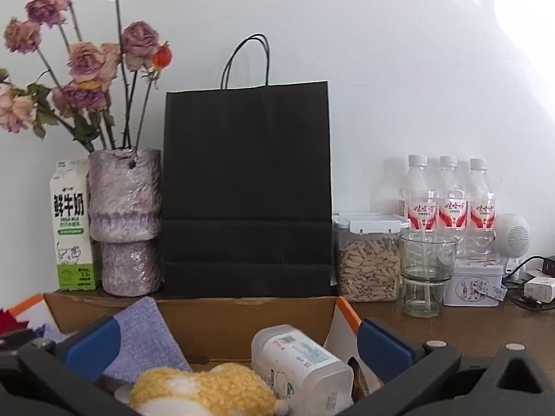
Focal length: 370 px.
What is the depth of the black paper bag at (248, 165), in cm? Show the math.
Actual span: about 24.8 cm
Endpoints: (163, 166), (329, 165)
Span in pixels = sqrt((329 - 163)^2 + (166 - 165)^2) = 166 px
Distance from the camera = focal length * actual span / span in pixels = 370 * 24.8 / 166 = 55.3 cm
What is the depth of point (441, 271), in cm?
46.8
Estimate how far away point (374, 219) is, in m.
0.518
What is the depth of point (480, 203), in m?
0.530
